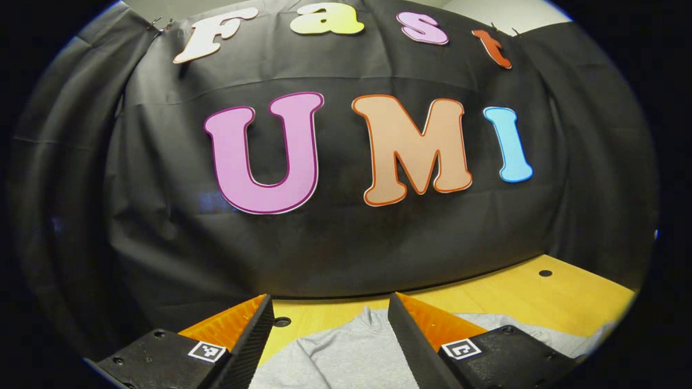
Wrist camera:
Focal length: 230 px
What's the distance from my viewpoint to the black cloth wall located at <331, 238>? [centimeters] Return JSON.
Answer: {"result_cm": 53.7}
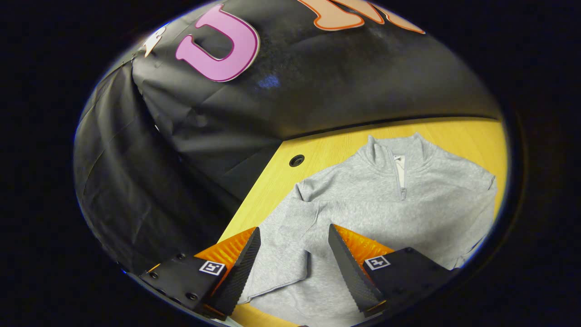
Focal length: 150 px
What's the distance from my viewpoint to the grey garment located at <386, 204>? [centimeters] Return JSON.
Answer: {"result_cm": 21.3}
